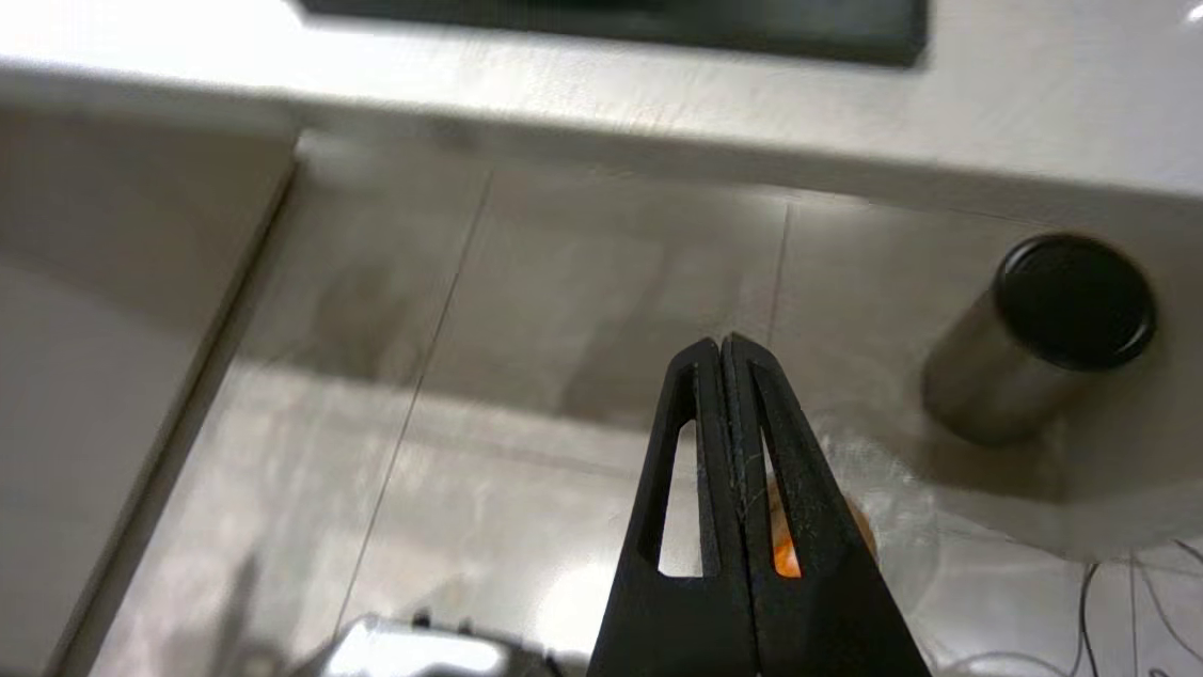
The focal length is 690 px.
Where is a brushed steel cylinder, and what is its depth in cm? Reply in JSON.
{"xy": [985, 394], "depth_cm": 100.2}
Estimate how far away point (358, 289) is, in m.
1.32
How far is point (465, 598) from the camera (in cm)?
109.7
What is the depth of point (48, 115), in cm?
87.8
